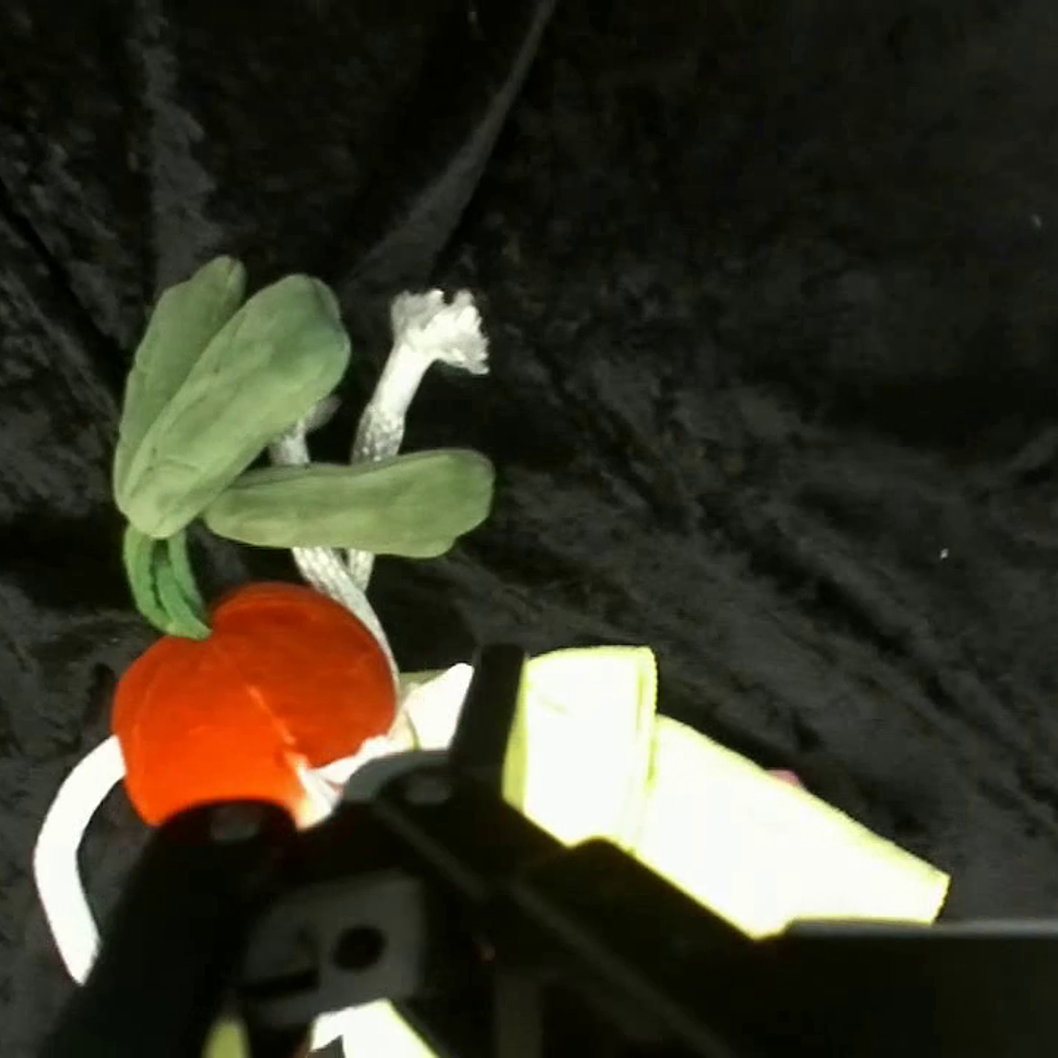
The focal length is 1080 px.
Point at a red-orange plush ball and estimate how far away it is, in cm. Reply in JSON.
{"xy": [263, 700], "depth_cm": 28.3}
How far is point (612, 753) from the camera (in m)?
0.33
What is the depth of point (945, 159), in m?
0.30
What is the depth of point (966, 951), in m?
0.09
